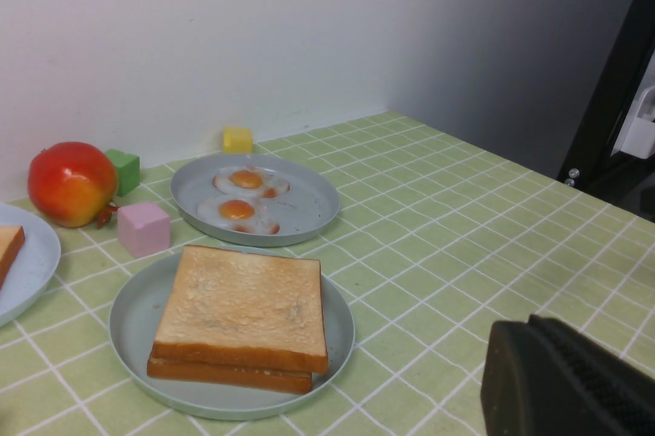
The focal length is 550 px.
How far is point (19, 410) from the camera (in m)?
0.338
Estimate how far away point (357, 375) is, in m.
0.411
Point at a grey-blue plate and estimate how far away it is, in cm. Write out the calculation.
Location: (303, 209)
Edge pixels: (175, 200), (339, 200)
Size in the image = 339 - 175 = 164 px
Actual size: about 18.1 cm
Distance = focal length * actual size / size in the image = 550 * 18.1 / 164 = 60.7 cm
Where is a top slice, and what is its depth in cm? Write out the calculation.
Location: (241, 318)
Edge pixels: (167, 301), (321, 315)
Size in the image = sqrt((321 - 167)^2 + (315 - 301)^2) = 155 px
Actual size: about 10.8 cm
Distance = focal length * actual size / size in the image = 550 * 10.8 / 155 = 38.3 cm
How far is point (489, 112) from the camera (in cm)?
131.2
